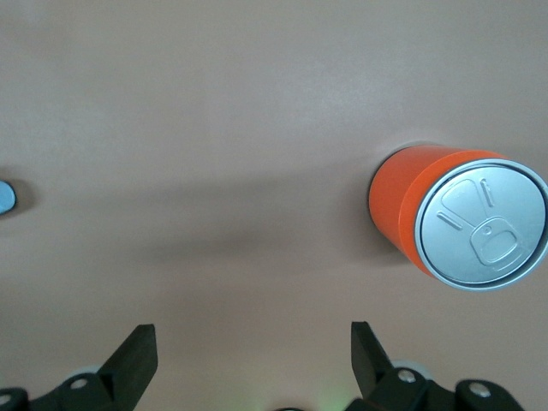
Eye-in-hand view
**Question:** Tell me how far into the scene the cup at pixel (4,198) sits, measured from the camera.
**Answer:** 23.1 inches

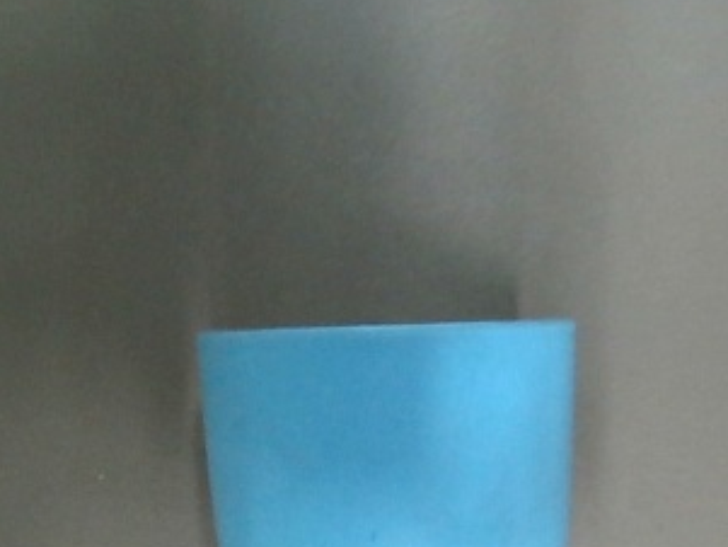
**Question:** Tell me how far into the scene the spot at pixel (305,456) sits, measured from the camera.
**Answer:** 6.7 inches

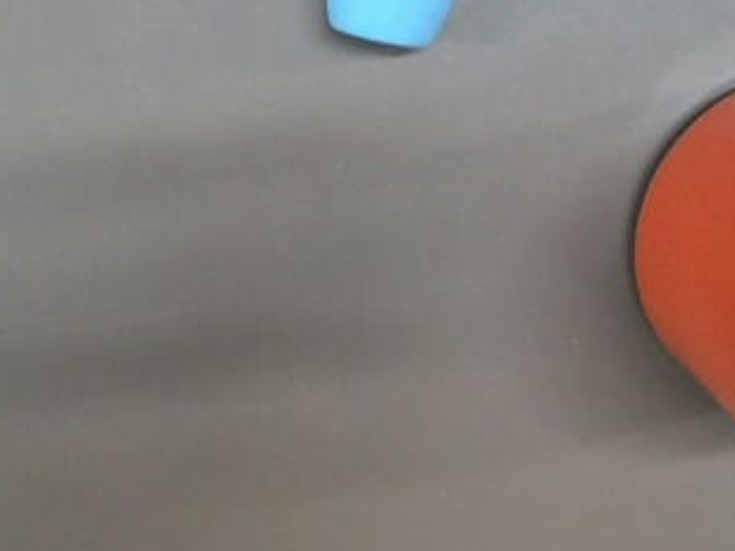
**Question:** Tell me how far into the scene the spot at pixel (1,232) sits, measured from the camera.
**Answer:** 20.5 inches

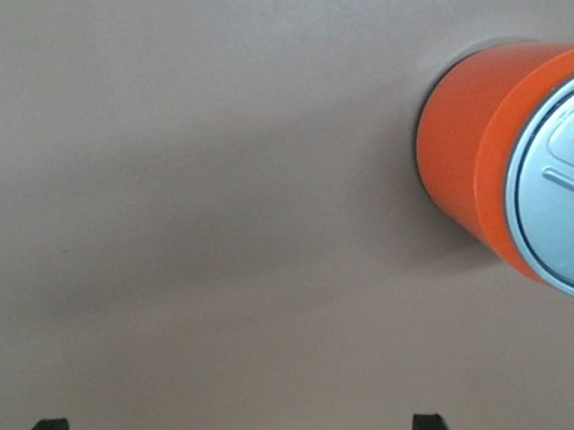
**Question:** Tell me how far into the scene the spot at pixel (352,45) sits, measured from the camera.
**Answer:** 21.5 inches

